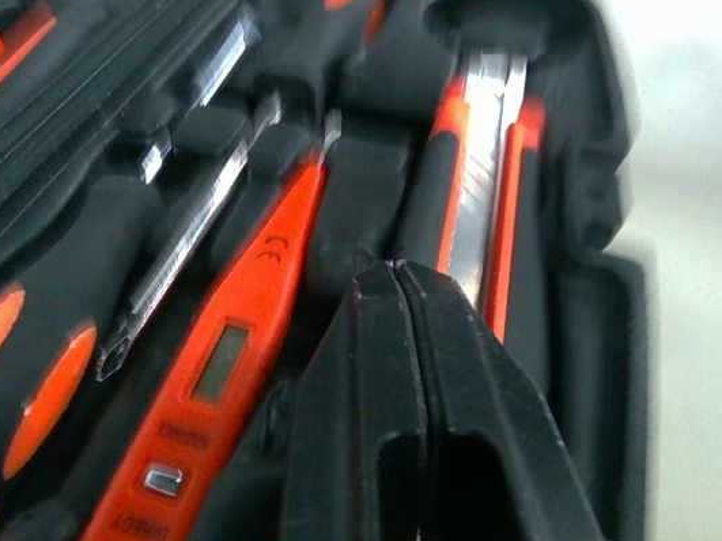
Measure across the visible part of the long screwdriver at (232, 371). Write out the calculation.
Real span ≈ 1.7 cm
Endpoints: (182, 346), (261, 385)
Apparent span = sqrt((261 - 182)^2 + (385 - 346)^2) = 88 px
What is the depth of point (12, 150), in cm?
12.7
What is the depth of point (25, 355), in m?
0.099
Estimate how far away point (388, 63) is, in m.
0.166
